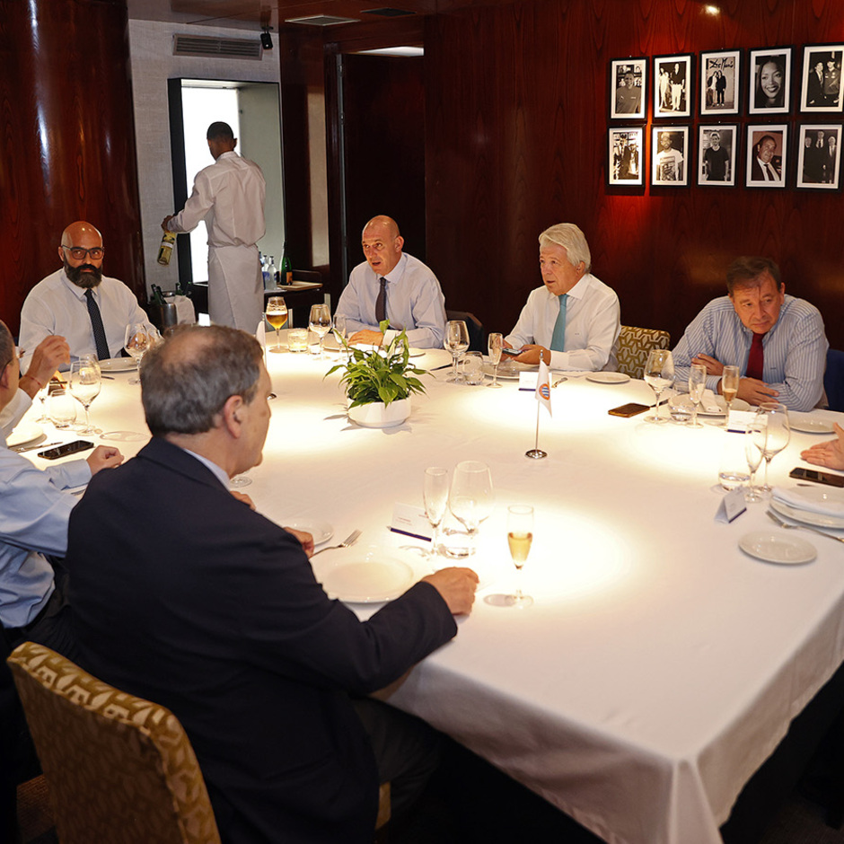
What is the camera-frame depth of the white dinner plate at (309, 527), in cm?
210.2
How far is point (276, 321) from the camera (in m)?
4.141
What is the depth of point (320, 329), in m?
4.164
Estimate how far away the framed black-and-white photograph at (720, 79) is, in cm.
524.6
